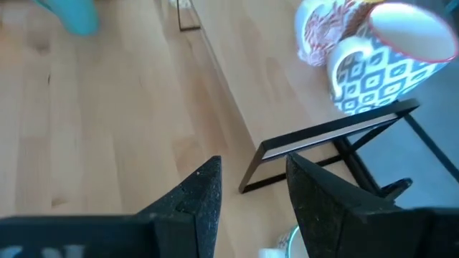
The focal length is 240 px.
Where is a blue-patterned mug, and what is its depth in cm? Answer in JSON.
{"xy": [402, 46], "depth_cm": 21.8}
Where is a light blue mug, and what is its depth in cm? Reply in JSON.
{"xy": [75, 11], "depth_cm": 46.1}
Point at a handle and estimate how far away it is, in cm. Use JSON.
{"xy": [356, 44], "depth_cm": 21.9}
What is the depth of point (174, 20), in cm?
56.6
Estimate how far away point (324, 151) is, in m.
0.427
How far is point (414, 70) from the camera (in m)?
0.211
